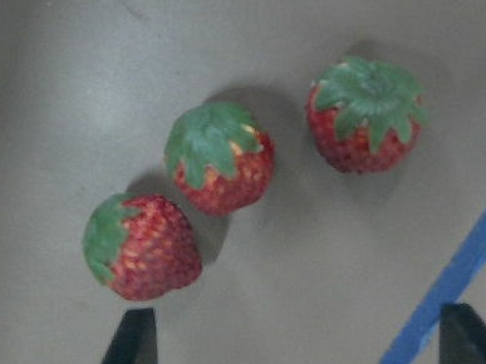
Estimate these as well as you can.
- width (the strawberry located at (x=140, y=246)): 33 mm
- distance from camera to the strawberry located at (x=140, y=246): 167 mm
